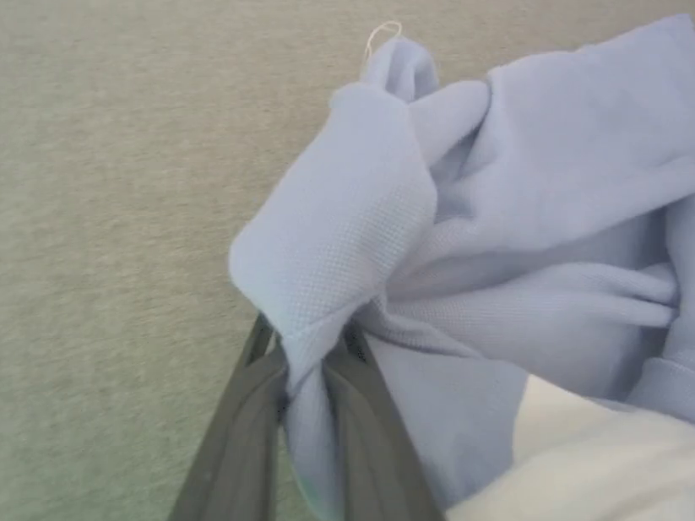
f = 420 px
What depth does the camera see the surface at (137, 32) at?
203 mm
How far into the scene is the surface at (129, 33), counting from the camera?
201 mm
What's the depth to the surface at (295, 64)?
207 mm
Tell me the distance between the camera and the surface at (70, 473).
115 mm
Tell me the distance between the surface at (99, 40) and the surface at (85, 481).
199 mm
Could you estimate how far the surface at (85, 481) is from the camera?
116 mm
